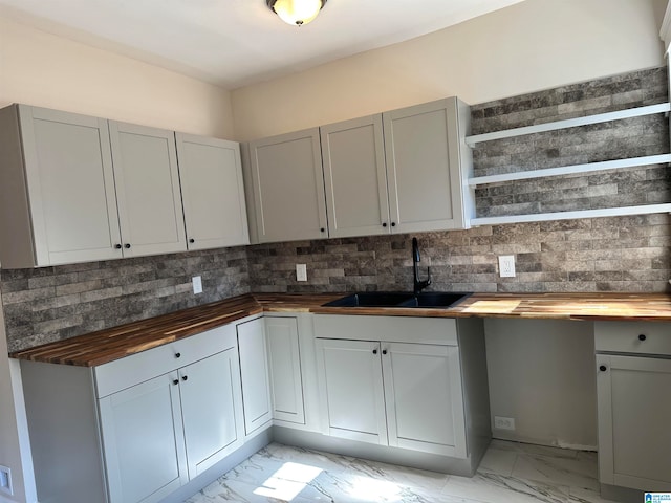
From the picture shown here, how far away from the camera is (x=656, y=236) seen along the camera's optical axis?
7.48ft

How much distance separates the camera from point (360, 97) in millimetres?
3020

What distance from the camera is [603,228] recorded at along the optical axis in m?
2.39

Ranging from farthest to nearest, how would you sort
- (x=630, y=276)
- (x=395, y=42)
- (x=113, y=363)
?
(x=395, y=42) > (x=630, y=276) > (x=113, y=363)

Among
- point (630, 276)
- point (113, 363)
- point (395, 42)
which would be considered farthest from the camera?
point (395, 42)

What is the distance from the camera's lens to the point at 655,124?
2.25m

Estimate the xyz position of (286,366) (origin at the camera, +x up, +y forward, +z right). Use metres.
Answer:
(-0.72, 2.83, -0.30)

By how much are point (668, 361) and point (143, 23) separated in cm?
292

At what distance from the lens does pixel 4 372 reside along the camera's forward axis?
219cm

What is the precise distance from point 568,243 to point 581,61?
0.96m

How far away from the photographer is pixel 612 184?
236cm

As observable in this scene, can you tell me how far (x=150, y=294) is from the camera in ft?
9.28

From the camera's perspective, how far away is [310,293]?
3283 millimetres

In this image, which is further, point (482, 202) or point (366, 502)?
point (482, 202)

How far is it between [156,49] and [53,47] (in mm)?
534

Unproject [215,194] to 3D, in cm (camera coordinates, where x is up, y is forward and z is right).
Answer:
(38, 298, -79)

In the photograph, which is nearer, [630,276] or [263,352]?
[630,276]

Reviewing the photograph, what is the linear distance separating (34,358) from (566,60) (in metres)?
3.04

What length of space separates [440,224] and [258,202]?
1311 millimetres

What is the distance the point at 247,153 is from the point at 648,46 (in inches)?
93.6

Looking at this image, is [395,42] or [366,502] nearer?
[366,502]

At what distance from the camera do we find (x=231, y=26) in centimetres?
246

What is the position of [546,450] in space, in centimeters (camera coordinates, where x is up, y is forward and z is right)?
(-114, 259, 121)
